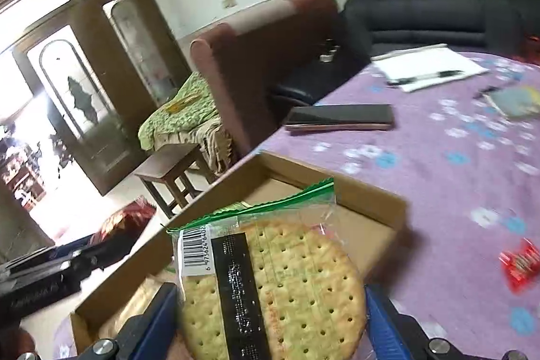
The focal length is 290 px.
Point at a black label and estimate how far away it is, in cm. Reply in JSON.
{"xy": [250, 359], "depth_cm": 9.2}
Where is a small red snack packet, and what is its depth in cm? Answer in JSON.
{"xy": [514, 267], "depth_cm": 16.5}
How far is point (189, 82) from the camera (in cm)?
251.3
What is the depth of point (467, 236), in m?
0.208
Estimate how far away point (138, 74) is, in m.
2.671
